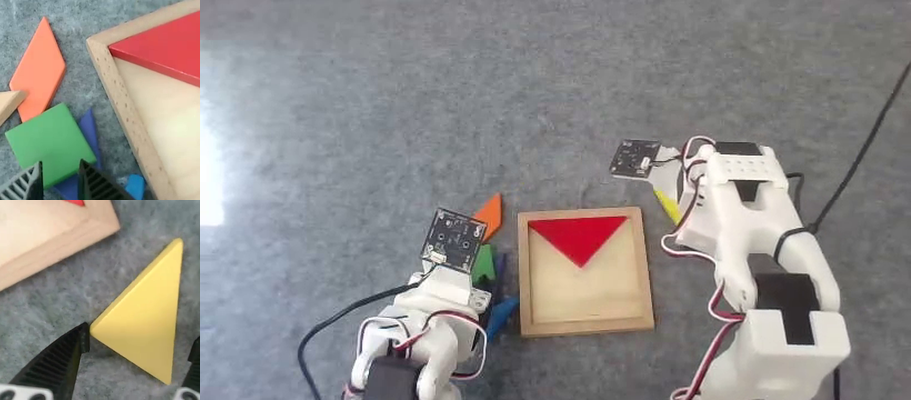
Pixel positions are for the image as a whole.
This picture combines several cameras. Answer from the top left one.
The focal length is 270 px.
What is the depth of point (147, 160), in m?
0.14
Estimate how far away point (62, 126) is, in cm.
13.8
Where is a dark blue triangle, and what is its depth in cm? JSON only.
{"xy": [89, 131], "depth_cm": 14.7}
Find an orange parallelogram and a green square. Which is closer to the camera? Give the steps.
Orange parallelogram: at (38, 70), depth: about 15.7 cm
Green square: at (50, 142), depth: about 13.7 cm
Comparison: 13.7 < 15.7
Closer: green square
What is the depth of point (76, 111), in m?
0.16
